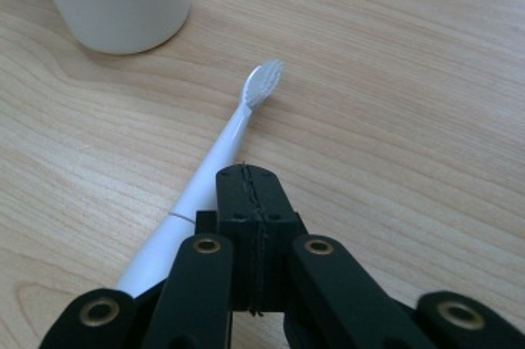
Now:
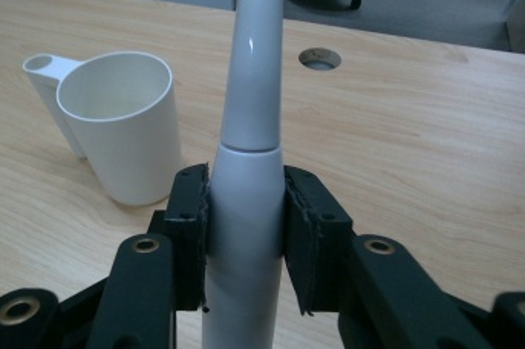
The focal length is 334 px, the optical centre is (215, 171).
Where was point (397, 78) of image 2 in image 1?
out of view
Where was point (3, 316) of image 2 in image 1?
on the gripper
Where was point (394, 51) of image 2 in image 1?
out of view
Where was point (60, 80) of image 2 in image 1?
out of view
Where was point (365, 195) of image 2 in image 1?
[478, 57]
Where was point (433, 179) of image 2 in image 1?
out of view
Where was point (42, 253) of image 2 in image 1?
out of view
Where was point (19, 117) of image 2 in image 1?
out of view
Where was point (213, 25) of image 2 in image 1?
out of view
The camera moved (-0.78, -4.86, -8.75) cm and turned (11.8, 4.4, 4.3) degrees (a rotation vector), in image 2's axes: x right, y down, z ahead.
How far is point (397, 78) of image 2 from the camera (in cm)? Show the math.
Match in image 1: out of view, so can't triangulate
Depth by eye ≈ 36.4 cm
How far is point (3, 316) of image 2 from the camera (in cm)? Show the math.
Match in image 1: it moves with the camera, so can't triangulate
Depth by eye ≈ 5.5 cm
